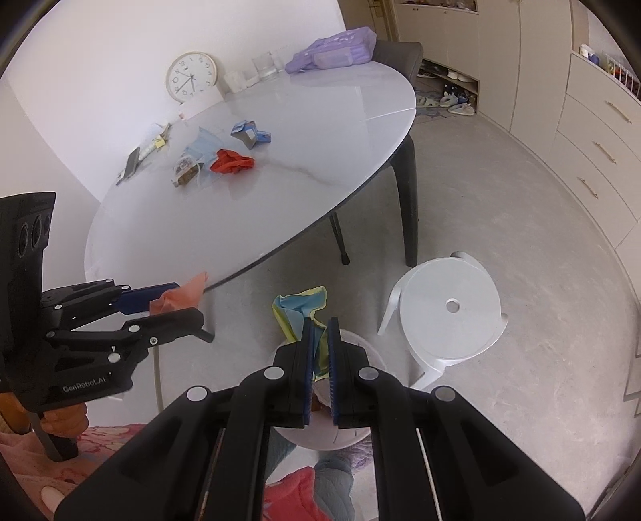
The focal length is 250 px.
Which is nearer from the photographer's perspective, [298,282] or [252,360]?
[252,360]

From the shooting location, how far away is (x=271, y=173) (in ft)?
1.38

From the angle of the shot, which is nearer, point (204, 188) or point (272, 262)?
point (204, 188)

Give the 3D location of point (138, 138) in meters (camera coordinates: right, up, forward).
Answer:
(-0.928, 0.644, 0.894)

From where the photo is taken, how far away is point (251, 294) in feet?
3.97

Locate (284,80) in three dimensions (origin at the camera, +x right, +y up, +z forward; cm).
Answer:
(-13.0, 69.1, 74.1)

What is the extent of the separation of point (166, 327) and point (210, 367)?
3.795 feet

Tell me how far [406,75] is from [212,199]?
2.200ft

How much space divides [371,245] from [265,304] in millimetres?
588

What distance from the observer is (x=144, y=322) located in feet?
0.38

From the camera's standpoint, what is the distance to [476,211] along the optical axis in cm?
111.8

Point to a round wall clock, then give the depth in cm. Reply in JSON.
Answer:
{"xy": [191, 77], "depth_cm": 74.6}

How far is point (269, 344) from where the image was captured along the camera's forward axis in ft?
3.49

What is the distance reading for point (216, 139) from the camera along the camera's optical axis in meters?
0.47

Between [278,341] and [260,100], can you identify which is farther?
[278,341]

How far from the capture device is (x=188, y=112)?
0.82 meters

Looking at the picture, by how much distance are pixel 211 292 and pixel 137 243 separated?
0.87m

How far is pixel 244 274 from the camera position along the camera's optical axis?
4.201 ft
